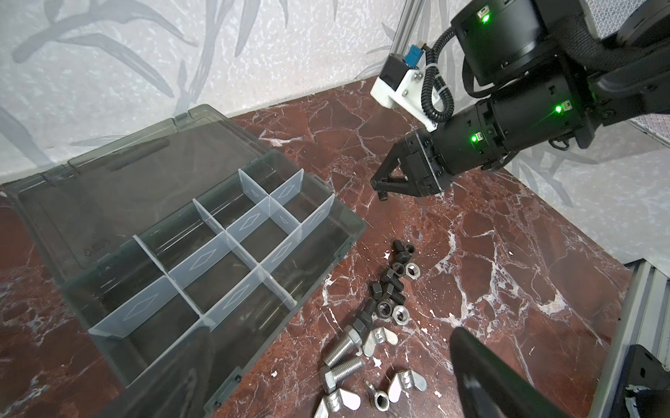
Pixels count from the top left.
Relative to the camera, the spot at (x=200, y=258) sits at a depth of 11.3 inches.
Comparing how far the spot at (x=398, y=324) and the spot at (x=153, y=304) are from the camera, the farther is the spot at (x=398, y=324).
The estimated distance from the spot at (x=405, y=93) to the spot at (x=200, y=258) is 11.8 inches.
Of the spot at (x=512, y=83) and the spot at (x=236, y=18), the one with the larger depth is the spot at (x=236, y=18).
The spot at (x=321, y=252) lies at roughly 14.3 inches from the camera.
